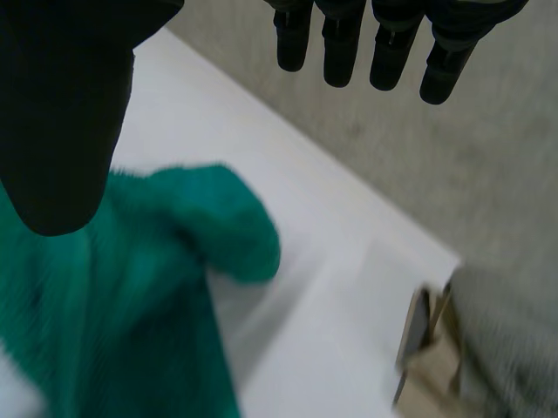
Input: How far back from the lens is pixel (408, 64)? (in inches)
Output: 23.0
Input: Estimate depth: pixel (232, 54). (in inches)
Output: 28.3
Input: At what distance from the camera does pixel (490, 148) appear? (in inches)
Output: 22.7
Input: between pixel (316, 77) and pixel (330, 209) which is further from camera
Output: pixel (316, 77)
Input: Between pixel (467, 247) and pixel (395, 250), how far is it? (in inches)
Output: 8.7
